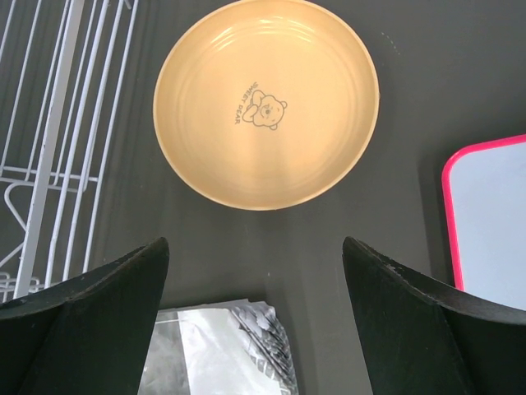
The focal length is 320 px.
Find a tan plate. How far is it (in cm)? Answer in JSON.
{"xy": [267, 95], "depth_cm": 30.7}
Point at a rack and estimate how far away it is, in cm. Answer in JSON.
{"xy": [57, 140], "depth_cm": 32.8}
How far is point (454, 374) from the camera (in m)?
0.066
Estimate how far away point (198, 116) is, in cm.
30.9
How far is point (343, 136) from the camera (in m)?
0.286
